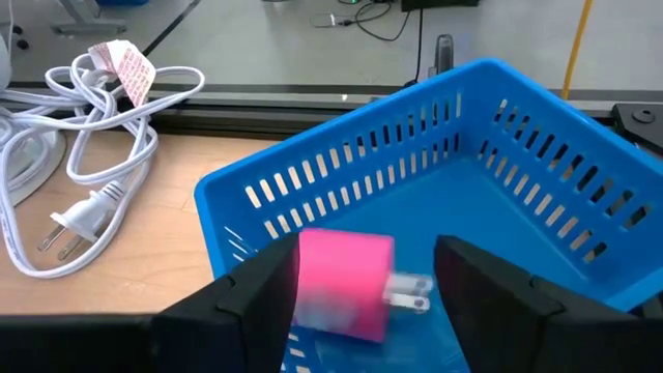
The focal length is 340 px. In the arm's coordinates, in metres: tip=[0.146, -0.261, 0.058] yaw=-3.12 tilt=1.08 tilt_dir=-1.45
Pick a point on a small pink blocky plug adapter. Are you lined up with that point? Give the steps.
Small pink blocky plug adapter: at (345, 284)
Spot straight below the gripper: (370, 269)
Offset right in the picture ≈ -0.010 m
Offset up in the picture ≈ -0.005 m
Picture right, in the arm's axes = (cos(yaw), sin(yaw)) = (cos(-3.12), sin(-3.12)) = (-1.000, -0.022)
Picture up, in the arm's axes = (-sin(yaw), cos(yaw)) = (0.022, -1.000)
Move = offset right · picture right + offset up · picture up = -0.010 · (-1.000, -0.022) + (-0.005) · (0.022, -1.000) = (0.010, 0.005) m
Goal = tip + move = (0.146, -0.261) + (0.010, 0.005) = (0.156, -0.256) m
Distance to move = √(0.010² + 0.005²) = 0.011 m
Lined up (within 0.02 m)? 0.011 < 0.02, so yes
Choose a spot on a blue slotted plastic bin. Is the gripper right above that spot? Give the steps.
Blue slotted plastic bin: at (539, 207)
Spot straight below the gripper: (370, 269)
Offset right in the picture ≈ 0.084 m
Offset up in the picture ≈ 0.043 m
Picture right, in the arm's axes = (cos(yaw), sin(yaw)) = (cos(-3.12), sin(-3.12)) = (-1.000, -0.022)
Picture up, in the arm's axes = (-sin(yaw), cos(yaw)) = (0.022, -1.000)
Move = offset right · picture right + offset up · picture up = 0.084 · (-1.000, -0.022) + 0.043 · (0.022, -1.000) = (-0.083, -0.045) m
Goal = tip + move = (0.146, -0.261) + (-0.083, -0.045) = (0.063, -0.306) m
Distance to move = √((-0.083)² + (-0.045)²) = 0.094 m
Lined up (within 0.02 m)? 0.094 ≥ 0.02, so no
